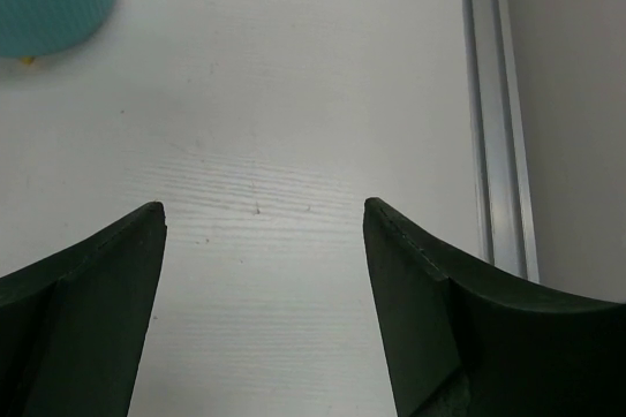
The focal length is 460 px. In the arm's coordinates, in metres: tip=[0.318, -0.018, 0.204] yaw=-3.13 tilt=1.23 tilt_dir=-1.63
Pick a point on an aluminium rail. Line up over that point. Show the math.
Aluminium rail: pixel (480, 78)
Going straight down, the gripper lands at: (228, 267)
Gap right in the image ≈ 0.226 m
Gap up in the image ≈ 0.170 m
Image right, in the arm's axes = (cos(yaw), sin(yaw)) = (cos(-3.13), sin(-3.13)) = (-1.000, -0.012)
Image up, in the arm's axes = (-sin(yaw), cos(yaw)) = (0.012, -1.000)
Move = gap right * image right + gap up * image up = 0.226 * (-1.000, -0.012) + 0.170 * (0.012, -1.000) = (-0.224, -0.173) m
New position = tip + move = (0.318, -0.018) + (-0.224, -0.173) = (0.094, -0.191) m
Length of the move = sqrt((-0.224)^2 + (-0.173)^2) = 0.283 m
Lined up before moving (within 0.02 m)? 0.283 >= 0.02, so no
